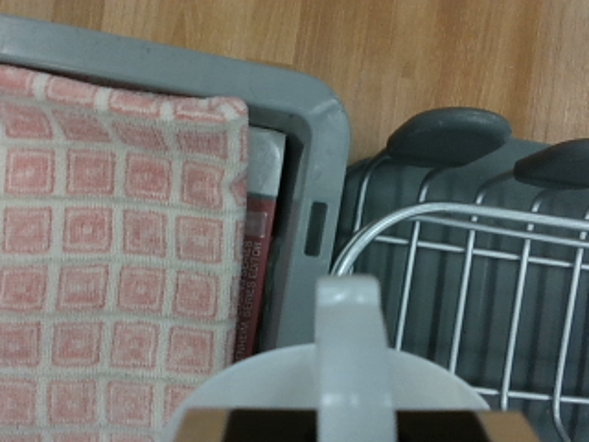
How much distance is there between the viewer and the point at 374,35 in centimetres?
33.4

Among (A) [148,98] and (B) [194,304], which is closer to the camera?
(A) [148,98]

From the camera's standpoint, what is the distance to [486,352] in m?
0.319

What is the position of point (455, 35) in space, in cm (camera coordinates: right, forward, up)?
(9.1, 34.1, 11.1)

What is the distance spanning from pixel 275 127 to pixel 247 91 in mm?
36

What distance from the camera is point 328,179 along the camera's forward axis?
0.696 ft

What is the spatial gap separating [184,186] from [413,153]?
0.094 metres

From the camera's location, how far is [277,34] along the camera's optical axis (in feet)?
1.070

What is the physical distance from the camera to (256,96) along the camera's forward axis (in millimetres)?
207

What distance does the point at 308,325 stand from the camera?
8.35 inches

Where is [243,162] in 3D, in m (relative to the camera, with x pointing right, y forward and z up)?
(-0.023, 0.214, 0.022)

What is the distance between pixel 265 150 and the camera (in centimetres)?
24.1

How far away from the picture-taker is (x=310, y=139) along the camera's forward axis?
0.214 meters

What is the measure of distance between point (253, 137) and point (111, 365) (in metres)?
0.108

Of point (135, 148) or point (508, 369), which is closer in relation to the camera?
point (135, 148)

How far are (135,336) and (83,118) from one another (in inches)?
3.37

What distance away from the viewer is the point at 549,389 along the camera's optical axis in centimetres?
32.5

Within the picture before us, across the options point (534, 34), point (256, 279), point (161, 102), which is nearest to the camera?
point (161, 102)

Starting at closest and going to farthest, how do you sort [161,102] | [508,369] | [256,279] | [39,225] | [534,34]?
1. [161,102]
2. [39,225]
3. [256,279]
4. [508,369]
5. [534,34]

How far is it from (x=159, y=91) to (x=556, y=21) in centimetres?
26.5

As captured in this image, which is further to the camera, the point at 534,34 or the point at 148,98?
the point at 534,34

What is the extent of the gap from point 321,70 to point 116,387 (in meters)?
0.205

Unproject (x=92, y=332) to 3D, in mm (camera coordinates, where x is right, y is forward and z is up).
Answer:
(-83, 222, -44)
